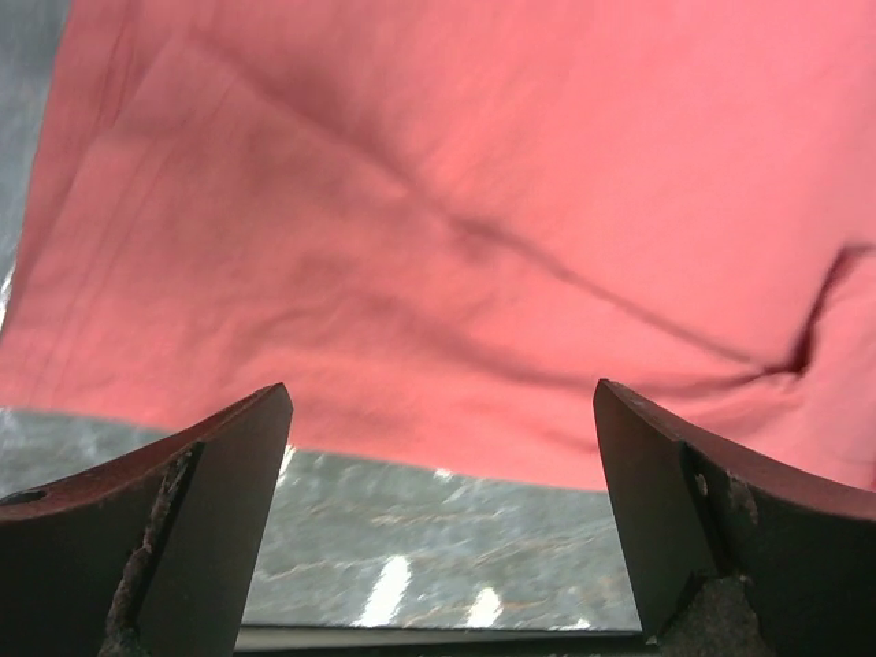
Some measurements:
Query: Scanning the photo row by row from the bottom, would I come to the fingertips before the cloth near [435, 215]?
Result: Yes
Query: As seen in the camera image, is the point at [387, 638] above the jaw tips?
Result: No
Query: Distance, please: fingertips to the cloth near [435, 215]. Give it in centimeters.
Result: Roughly 9.8 centimeters
